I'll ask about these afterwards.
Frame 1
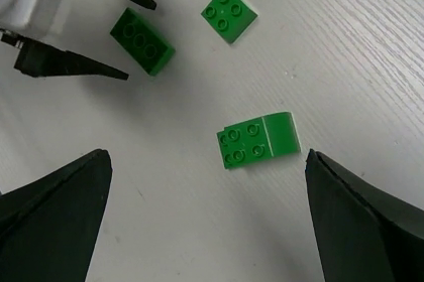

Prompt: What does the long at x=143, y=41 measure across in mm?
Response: 33

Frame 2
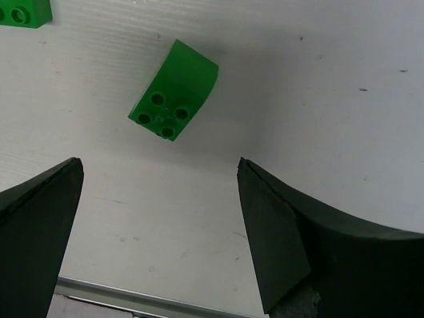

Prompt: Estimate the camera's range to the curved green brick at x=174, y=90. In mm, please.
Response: 175

